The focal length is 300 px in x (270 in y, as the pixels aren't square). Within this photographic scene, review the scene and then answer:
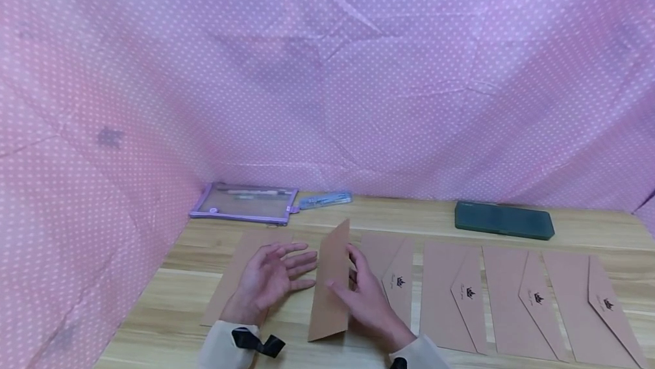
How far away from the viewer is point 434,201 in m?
0.696

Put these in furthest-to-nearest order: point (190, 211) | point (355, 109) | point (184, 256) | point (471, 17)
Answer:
1. point (190, 211)
2. point (184, 256)
3. point (355, 109)
4. point (471, 17)

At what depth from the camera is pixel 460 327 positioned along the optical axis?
475mm

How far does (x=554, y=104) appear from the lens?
47.8 centimetres

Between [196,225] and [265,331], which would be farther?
[196,225]

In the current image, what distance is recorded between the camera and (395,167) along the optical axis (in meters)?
0.612

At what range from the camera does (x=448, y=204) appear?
68.4cm

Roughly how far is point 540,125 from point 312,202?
0.497m

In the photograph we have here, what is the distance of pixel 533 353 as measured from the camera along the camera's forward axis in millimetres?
433

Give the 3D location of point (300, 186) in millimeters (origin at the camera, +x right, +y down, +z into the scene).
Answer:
(-63, 5, 734)

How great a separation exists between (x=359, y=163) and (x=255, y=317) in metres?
0.374

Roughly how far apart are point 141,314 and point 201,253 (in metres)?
0.143

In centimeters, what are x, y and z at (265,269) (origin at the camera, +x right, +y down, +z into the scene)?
(-9.8, 15.1, 49.2)

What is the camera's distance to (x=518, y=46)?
1.302ft

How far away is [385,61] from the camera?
51.0 cm

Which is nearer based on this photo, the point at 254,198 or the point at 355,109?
the point at 355,109

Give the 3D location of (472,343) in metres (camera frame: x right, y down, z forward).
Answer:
(0.235, 0.288, 0.456)

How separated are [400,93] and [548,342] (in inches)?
20.81

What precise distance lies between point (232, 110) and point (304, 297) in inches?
16.33

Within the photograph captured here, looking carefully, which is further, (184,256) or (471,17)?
(184,256)

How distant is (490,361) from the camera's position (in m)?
0.431

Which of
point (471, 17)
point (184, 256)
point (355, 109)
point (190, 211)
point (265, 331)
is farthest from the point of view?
point (190, 211)

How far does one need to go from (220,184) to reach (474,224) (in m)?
0.610
